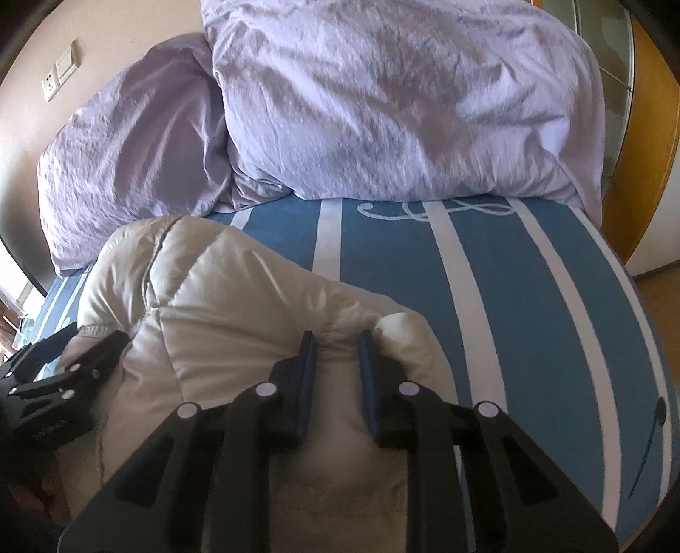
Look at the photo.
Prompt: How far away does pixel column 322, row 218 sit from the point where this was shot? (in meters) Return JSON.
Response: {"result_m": 0.326}

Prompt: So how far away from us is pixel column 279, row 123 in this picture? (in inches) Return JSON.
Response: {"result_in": 10.2}

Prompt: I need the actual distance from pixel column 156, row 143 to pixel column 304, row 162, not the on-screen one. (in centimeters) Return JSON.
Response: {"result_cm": 22.9}

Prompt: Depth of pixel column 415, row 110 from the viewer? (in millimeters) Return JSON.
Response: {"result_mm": 241}

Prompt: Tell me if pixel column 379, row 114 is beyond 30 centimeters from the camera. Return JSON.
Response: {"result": false}

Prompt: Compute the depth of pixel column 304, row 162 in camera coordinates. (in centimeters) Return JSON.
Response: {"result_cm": 29.1}

